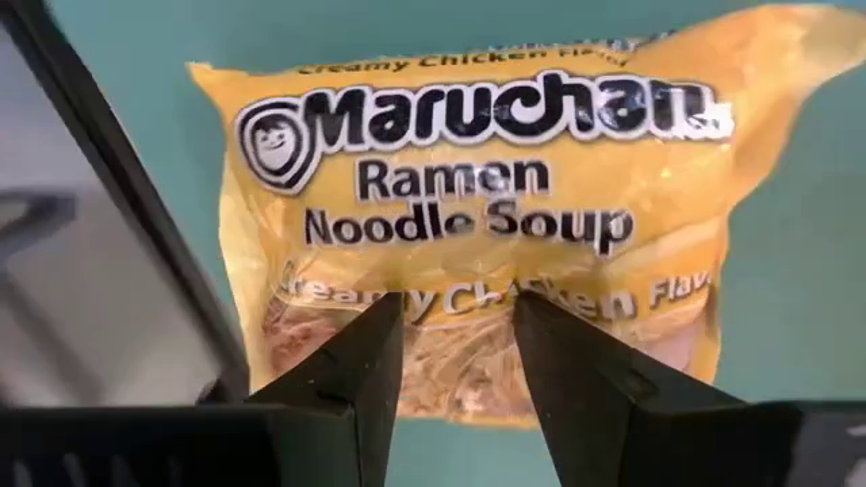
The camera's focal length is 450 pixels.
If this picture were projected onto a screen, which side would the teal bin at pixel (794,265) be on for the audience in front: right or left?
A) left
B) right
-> B) right
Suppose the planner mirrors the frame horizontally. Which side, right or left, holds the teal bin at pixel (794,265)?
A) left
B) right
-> A) left
